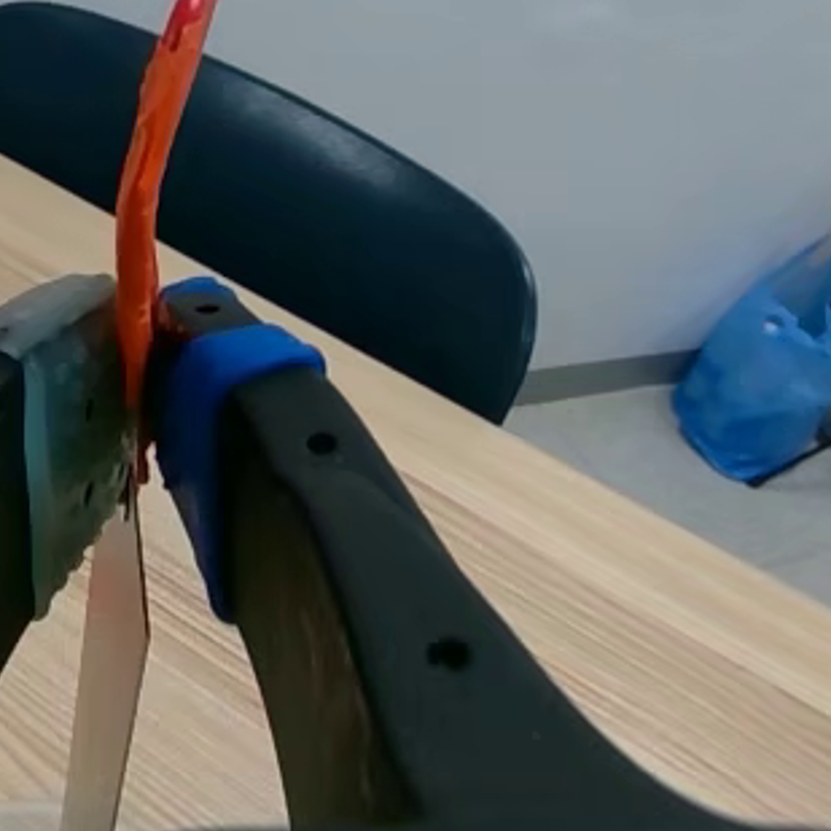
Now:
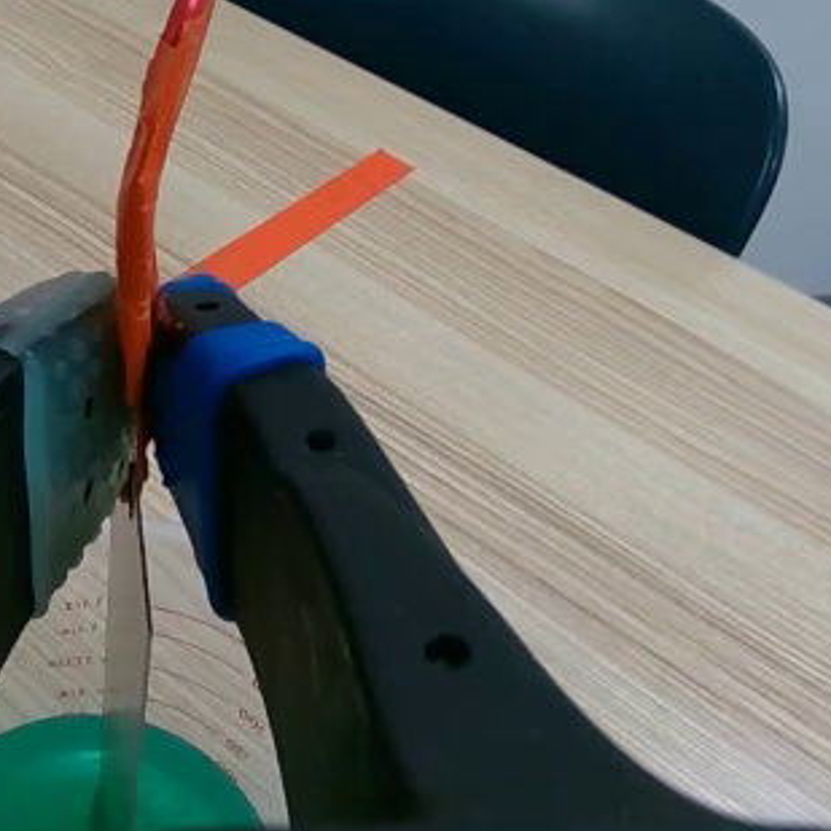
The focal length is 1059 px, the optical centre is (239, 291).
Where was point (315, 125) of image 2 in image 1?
hidden
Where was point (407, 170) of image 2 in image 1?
hidden
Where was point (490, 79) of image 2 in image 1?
[297, 262]
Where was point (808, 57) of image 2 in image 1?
[585, 161]
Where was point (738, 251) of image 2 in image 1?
[500, 420]
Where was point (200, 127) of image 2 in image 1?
hidden
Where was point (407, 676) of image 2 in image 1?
on the gripper
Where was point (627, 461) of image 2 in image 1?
hidden
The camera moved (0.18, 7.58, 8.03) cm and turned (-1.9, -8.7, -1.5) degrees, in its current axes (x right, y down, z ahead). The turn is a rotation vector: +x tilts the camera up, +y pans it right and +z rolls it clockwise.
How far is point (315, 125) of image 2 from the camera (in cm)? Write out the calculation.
In image 1: hidden, so can't triangulate
Depth ≈ 50.1 cm
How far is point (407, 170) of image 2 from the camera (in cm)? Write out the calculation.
In image 1: hidden, so can't triangulate
Depth ≈ 48.3 cm
